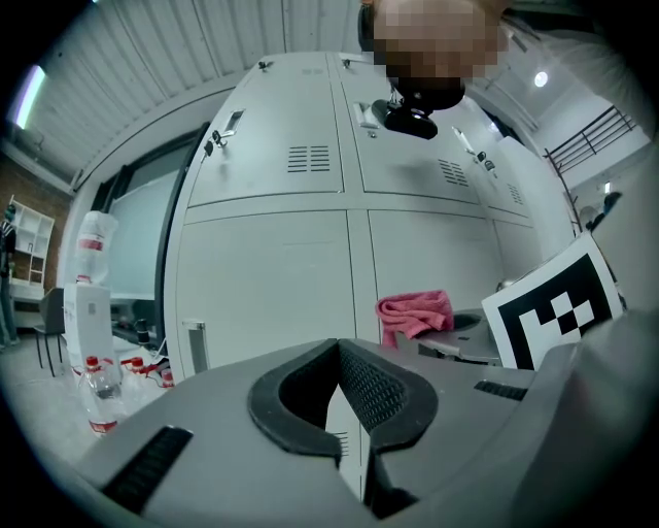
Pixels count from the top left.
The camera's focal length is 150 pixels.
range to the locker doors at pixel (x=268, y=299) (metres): 0.18
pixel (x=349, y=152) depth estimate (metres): 0.23
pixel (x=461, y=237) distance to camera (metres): 0.22
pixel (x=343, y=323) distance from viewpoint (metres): 0.18
